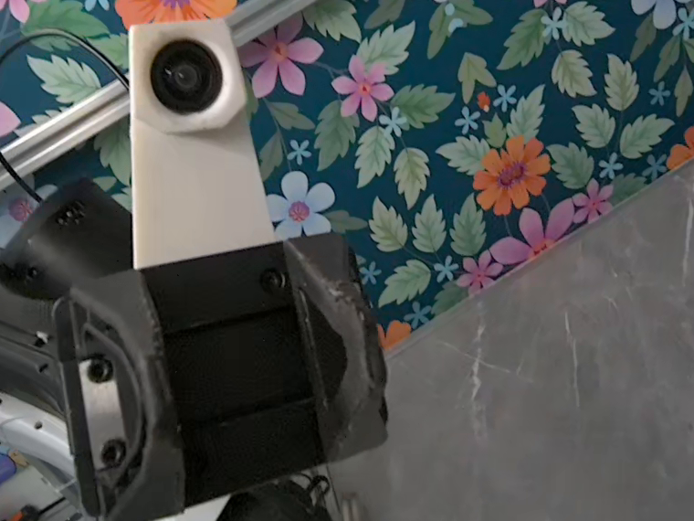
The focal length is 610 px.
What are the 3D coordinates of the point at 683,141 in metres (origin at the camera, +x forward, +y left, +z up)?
(0.810, -0.449, 0.150)

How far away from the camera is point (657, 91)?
77.2 centimetres

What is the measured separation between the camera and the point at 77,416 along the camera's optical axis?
0.577 feet

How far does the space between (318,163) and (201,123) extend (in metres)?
0.512

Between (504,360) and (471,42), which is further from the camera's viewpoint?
(471,42)

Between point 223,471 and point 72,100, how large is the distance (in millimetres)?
535

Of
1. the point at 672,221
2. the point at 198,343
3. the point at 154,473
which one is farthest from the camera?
the point at 672,221

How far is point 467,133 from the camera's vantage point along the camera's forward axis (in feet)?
2.417

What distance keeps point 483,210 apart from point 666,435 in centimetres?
35.0

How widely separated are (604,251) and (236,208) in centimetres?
58.5

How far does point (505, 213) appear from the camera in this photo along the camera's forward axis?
791mm

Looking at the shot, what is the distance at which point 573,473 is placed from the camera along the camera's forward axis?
51.5 cm

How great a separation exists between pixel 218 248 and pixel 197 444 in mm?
58

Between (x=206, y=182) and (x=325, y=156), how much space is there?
512 mm

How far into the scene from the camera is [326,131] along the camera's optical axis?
69.7 centimetres

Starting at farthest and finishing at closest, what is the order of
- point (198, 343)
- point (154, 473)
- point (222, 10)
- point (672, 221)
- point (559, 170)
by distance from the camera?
point (559, 170) > point (672, 221) > point (222, 10) > point (198, 343) > point (154, 473)

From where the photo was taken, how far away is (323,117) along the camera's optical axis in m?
0.690

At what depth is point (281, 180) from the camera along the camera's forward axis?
70.8 centimetres

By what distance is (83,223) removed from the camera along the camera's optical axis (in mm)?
273

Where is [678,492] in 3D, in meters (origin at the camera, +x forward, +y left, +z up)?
(0.465, -0.247, -0.161)

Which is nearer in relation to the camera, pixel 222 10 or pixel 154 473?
pixel 154 473

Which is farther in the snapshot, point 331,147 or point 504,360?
point 331,147

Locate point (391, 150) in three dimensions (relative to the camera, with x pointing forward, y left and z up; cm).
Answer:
(72.4, -5.5, 12.4)
